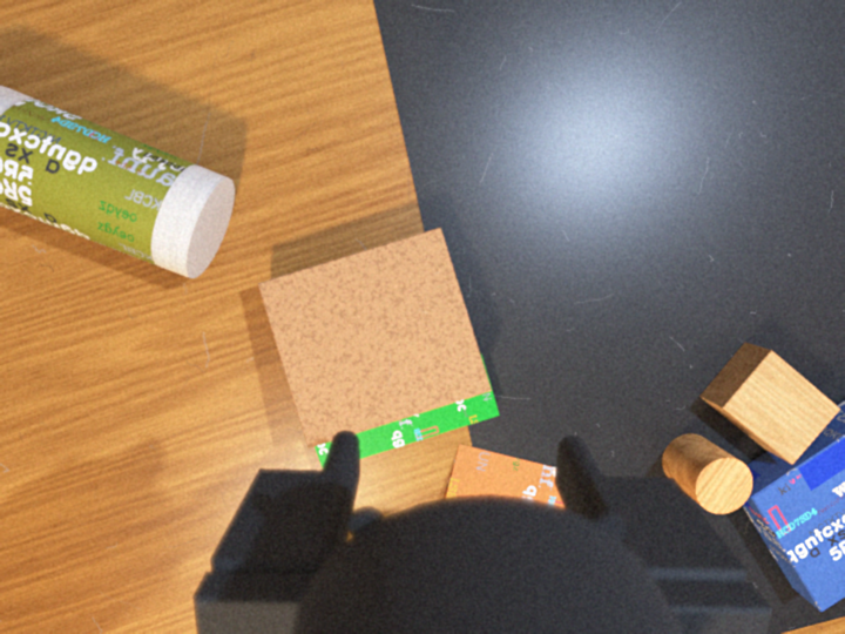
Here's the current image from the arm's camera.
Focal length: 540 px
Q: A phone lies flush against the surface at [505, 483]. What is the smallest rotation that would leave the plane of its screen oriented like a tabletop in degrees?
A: approximately 12°
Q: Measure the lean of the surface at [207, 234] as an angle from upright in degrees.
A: approximately 0°
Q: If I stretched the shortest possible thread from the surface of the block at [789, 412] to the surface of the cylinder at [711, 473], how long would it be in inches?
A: approximately 0.7 inches
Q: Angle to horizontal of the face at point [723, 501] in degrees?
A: approximately 0°
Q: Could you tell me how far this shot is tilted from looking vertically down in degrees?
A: approximately 10°
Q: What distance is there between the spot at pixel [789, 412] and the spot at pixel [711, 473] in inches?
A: approximately 2.2 inches
